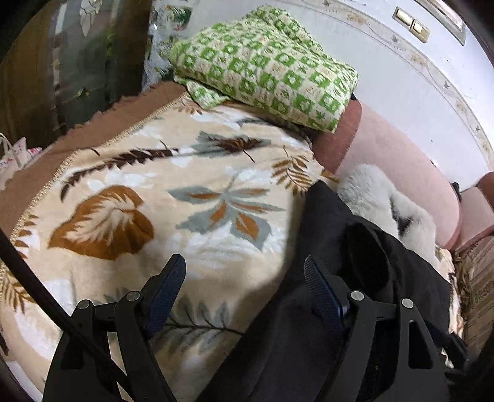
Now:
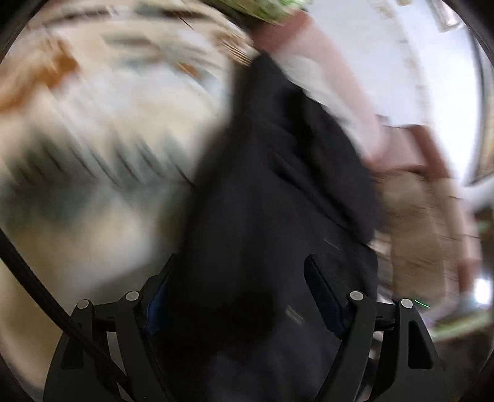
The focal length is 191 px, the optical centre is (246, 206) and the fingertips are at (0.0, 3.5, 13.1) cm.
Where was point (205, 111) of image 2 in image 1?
[258, 273]
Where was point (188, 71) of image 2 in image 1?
[246, 225]
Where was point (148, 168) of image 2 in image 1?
[202, 317]
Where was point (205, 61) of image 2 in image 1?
[265, 206]
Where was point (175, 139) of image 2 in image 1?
[225, 300]
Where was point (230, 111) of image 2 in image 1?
[284, 261]
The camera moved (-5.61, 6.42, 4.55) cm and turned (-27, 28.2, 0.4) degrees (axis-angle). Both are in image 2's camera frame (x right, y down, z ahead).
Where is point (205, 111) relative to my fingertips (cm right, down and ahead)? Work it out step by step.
In image 1: (258, 273)
Lens distortion: too large to triangulate
Estimated depth ≈ 16.1 cm
Right of the camera ≈ -3.8 cm
Down from the camera ≈ -9.0 cm
Offset = (right, down, depth) − fingertips = (-3.8, -9.0, 16.1) − (0.0, 3.5, 13.1) = (-3.8, -12.5, 3.0) cm
Between the fingers? no
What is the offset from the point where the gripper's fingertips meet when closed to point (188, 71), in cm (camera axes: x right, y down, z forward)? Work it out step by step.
In image 1: (246, 225)
Lens distortion: too large to triangulate
Estimated depth ≈ 17.4 cm
Right of the camera ≈ -6.7 cm
Down from the camera ≈ -15.8 cm
Offset = (right, down, depth) − fingertips = (-6.7, -15.8, 17.4) − (0.0, 3.5, 13.1) = (-6.7, -19.3, 4.3) cm
Between the fingers? no
